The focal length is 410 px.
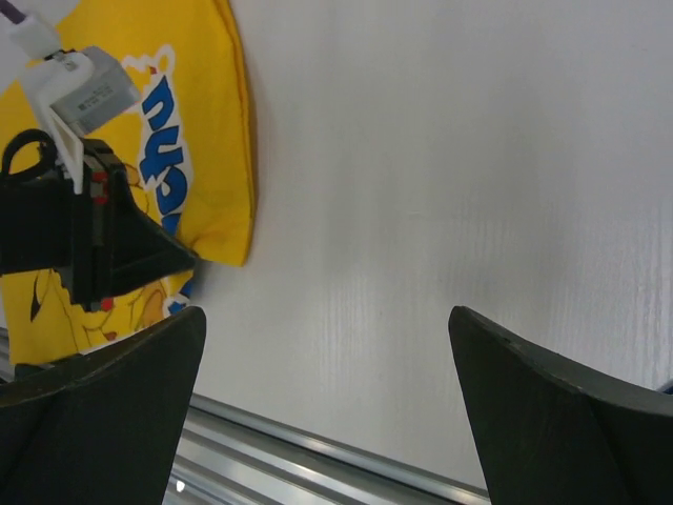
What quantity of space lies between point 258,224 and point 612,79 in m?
0.257

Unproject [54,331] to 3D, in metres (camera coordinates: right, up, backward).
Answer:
(-0.368, -0.099, -0.531)

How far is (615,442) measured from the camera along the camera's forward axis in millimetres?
63

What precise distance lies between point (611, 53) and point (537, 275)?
0.405ft

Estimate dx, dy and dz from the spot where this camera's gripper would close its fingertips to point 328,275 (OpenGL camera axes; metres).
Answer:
(-0.002, 0.006, -0.162)

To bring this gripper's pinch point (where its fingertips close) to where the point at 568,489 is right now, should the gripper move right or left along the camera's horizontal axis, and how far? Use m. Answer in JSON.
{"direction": "right", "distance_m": 0.047}

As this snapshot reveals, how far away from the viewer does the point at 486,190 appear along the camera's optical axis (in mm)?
250

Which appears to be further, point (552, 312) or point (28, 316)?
point (28, 316)

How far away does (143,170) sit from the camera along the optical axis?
0.416 meters

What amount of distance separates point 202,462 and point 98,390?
1.202 feet

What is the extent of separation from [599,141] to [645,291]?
8.2 centimetres

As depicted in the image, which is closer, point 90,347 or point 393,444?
point 393,444

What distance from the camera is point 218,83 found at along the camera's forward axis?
14.29 inches

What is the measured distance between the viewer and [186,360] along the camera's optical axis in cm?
13.0

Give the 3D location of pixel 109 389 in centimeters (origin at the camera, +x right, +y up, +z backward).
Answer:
(-4.7, -2.8, -8.5)

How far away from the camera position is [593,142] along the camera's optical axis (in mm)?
220

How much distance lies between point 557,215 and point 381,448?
196 millimetres

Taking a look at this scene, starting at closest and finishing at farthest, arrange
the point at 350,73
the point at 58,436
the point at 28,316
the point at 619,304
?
the point at 58,436, the point at 619,304, the point at 350,73, the point at 28,316

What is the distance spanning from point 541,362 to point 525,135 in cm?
18.4

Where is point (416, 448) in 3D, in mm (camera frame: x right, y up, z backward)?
(55, -131, -280)

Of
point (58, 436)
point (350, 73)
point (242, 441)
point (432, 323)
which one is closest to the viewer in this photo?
point (58, 436)

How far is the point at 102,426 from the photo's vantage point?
8.3cm

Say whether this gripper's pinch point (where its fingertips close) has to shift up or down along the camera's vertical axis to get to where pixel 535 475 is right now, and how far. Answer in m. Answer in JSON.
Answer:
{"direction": "down", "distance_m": 0.027}

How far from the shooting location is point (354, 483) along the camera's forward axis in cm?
30.7

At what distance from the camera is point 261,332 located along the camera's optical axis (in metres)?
0.347

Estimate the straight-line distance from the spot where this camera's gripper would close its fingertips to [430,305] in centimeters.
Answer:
13.9
